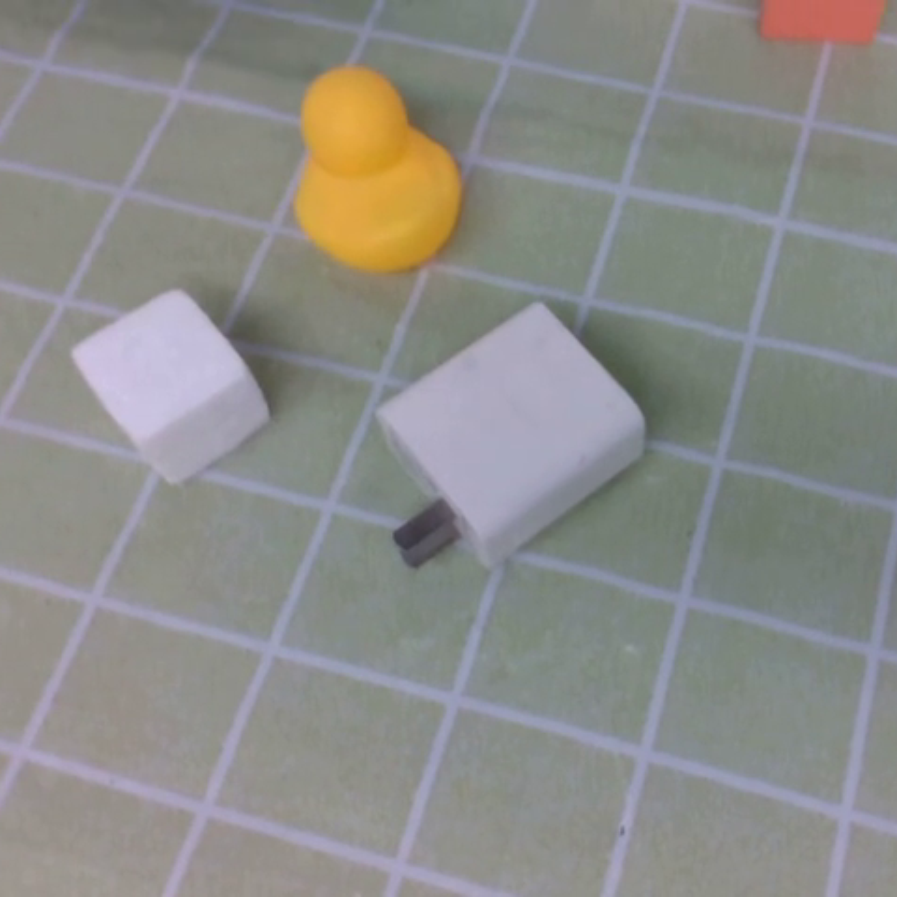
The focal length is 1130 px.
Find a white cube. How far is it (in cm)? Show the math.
Pixel: (169, 380)
Opposite edges: (123, 317), (225, 453)
Span in the image = √((225 − 123)² + (453 − 317)²) = 170 px
Real span ≈ 4.4 cm
Depth = focal length × real span / span in the image = 1130 × 4.4 / 170 = 29.2 cm
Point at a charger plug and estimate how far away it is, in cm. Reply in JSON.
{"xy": [511, 436], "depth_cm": 28.5}
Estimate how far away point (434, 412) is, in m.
0.288
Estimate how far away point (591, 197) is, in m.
0.357
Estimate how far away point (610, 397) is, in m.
0.290
